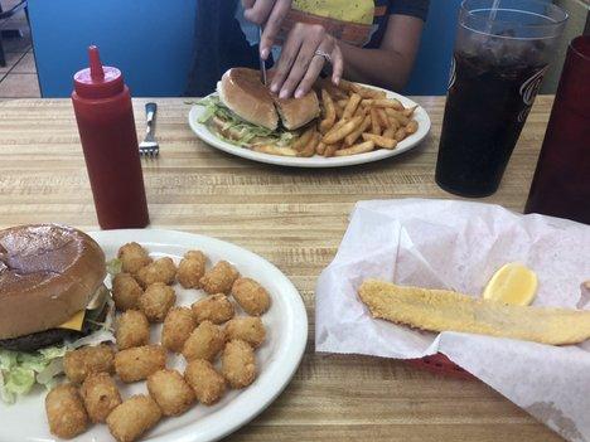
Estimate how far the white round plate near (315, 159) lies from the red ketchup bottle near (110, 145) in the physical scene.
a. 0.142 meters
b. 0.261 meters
b.
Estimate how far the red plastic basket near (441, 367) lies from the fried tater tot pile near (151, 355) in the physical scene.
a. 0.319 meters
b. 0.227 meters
b.
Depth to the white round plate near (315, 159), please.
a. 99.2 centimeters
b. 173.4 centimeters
a.
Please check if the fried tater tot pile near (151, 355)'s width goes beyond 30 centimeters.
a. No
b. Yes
a.
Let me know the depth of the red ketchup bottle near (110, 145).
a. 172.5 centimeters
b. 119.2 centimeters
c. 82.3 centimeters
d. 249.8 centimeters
c.
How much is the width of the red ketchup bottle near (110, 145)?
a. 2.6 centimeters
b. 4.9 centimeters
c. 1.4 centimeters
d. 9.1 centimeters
b.
